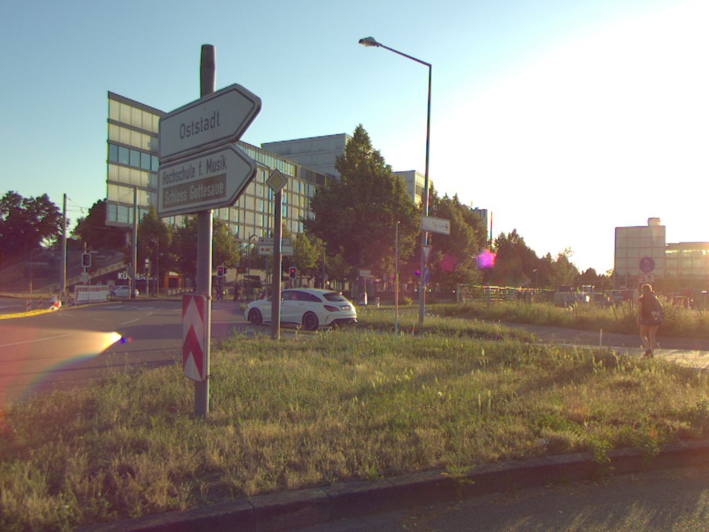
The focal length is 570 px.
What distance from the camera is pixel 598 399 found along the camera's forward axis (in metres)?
6.68

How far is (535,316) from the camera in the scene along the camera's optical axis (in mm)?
26797

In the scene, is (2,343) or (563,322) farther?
(563,322)

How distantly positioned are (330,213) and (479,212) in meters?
35.6

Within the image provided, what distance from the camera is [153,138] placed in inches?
225

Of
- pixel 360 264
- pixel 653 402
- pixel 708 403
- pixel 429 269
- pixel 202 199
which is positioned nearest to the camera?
pixel 202 199

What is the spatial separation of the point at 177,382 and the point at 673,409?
5620mm

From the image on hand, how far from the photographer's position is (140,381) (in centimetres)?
647

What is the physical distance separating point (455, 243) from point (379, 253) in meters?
22.3

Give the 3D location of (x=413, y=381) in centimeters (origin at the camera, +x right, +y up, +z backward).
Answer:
(76, -144, -747)

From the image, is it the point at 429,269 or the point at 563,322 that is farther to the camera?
the point at 429,269

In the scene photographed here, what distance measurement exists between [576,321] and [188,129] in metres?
21.9

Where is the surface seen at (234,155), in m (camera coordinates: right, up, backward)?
(-0.97, 0.86, -4.62)

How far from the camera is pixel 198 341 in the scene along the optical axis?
521 centimetres

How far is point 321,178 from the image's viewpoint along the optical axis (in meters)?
50.7

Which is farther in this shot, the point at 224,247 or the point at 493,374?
the point at 224,247

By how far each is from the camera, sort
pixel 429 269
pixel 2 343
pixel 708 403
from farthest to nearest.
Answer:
pixel 429 269, pixel 2 343, pixel 708 403

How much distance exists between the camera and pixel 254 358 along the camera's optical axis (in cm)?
896

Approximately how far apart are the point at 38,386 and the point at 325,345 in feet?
16.1

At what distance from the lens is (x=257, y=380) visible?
7.02 metres

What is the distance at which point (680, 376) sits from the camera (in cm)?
900

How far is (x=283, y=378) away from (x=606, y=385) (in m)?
4.38

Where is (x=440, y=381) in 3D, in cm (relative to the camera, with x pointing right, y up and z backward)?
(101, -131, -680)
